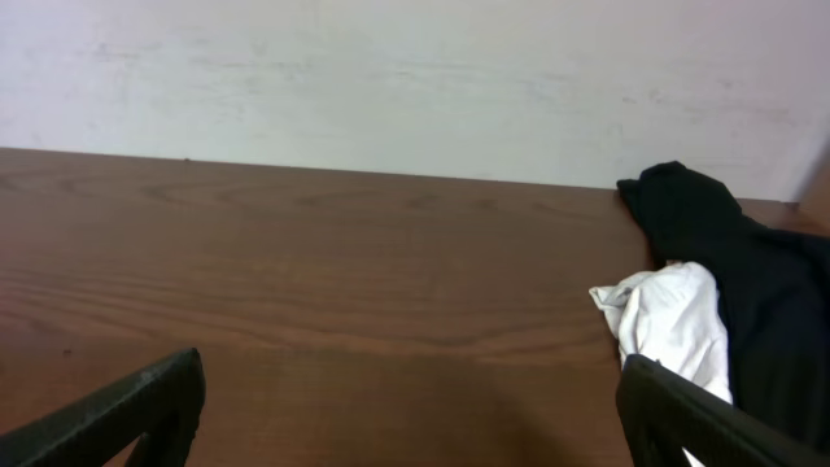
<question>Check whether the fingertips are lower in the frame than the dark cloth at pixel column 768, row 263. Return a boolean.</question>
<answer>true</answer>
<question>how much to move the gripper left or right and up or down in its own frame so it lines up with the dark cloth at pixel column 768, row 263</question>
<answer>313 millimeters right; 107 millimeters down</answer>
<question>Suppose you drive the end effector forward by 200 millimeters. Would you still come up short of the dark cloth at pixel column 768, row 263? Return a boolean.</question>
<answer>true</answer>
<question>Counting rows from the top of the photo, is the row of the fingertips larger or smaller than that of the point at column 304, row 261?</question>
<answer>larger</answer>
